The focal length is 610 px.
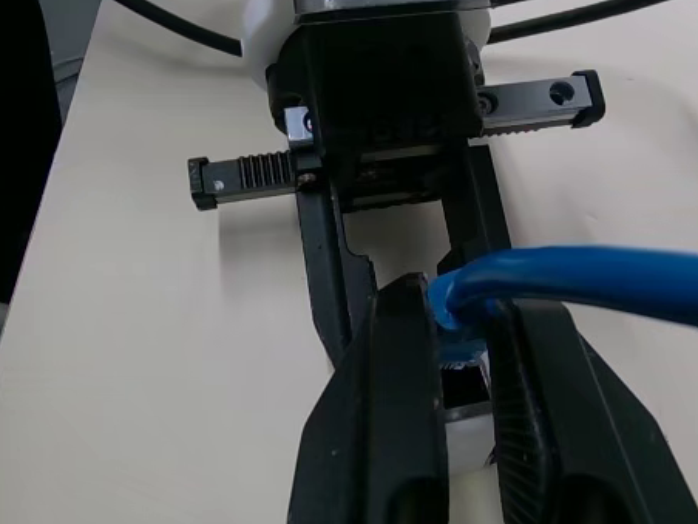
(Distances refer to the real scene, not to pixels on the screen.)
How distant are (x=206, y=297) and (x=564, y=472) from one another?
0.397ft

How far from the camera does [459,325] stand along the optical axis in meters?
0.081

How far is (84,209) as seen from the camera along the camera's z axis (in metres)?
0.181

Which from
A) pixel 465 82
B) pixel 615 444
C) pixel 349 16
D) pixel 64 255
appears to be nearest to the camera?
pixel 615 444

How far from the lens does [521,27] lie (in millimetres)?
203

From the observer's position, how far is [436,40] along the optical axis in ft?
0.406

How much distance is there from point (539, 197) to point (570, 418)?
127 mm

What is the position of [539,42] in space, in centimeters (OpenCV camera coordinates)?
(6.6, -7.6, 20.4)

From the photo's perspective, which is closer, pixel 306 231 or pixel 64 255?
pixel 306 231

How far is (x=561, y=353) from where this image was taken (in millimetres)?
70

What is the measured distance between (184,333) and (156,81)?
94mm

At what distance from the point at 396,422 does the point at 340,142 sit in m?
0.071

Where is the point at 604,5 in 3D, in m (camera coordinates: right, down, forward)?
(0.087, -0.087, 0.197)

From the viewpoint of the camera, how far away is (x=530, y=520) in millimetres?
64

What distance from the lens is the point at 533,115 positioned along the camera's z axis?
5.37 inches

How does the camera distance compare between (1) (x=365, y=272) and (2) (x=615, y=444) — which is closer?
(2) (x=615, y=444)

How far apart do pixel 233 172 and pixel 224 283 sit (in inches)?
1.28

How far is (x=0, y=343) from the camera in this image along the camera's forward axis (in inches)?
6.35

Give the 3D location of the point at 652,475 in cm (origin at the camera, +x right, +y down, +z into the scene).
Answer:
(3.0, 2.1, 6.0)

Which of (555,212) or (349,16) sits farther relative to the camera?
(555,212)

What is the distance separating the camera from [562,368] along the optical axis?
0.223 ft

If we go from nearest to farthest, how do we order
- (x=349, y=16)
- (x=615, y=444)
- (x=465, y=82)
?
(x=615, y=444) → (x=349, y=16) → (x=465, y=82)

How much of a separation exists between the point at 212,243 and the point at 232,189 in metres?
0.028
